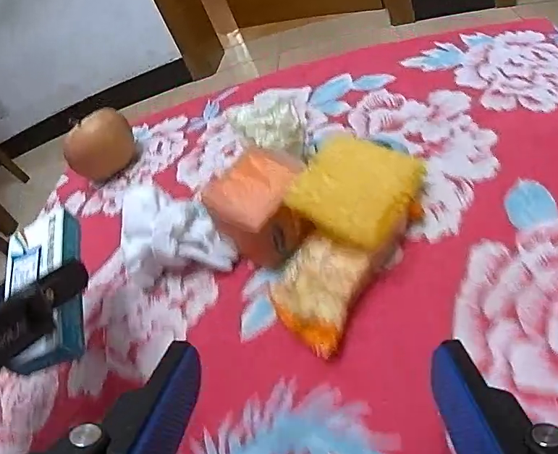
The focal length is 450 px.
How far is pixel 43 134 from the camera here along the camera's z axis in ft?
6.98

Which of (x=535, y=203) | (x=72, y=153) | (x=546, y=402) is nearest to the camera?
(x=546, y=402)

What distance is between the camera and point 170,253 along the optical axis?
26.3 cm

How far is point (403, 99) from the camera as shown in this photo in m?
0.33

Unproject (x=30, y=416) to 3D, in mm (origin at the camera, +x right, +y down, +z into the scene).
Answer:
(-172, 127, 249)

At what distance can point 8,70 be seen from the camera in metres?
1.84

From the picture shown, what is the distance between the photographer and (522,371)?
0.17 meters

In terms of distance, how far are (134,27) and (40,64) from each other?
546mm

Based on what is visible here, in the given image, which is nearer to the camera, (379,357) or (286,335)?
(379,357)

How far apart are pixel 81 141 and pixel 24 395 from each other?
9.00 inches

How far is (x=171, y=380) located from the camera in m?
0.10

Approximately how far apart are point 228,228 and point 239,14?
2155 mm

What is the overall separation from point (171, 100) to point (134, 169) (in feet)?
5.09

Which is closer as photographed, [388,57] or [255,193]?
[255,193]

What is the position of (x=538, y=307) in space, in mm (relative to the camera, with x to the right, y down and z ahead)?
(123, 38, 184)

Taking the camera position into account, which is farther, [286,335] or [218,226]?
[218,226]

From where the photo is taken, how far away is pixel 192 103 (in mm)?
462

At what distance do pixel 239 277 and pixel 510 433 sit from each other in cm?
20.6

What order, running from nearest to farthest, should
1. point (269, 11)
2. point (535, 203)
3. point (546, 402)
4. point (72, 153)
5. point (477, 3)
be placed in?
1. point (546, 402)
2. point (535, 203)
3. point (72, 153)
4. point (477, 3)
5. point (269, 11)

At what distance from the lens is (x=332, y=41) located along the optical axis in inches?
67.03

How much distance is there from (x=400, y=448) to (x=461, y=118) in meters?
0.23

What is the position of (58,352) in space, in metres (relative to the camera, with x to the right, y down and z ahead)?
(-0.113, 0.063, 0.200)

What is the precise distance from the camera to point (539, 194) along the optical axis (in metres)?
0.23
